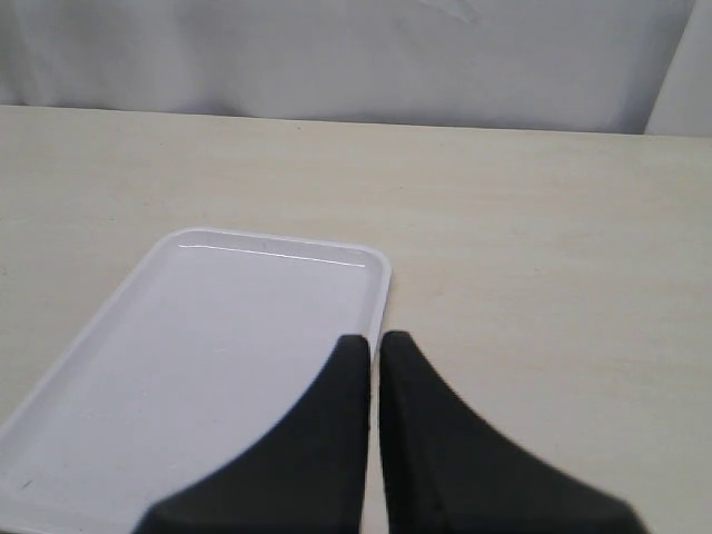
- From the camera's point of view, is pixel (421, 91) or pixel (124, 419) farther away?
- Farther: pixel (421, 91)
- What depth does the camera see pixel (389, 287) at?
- About 41.9 cm from the camera.
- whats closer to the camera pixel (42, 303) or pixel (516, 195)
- Should be pixel (42, 303).
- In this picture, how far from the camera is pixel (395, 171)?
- About 56.5 cm from the camera.
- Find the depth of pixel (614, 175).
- Around 56.2 cm.
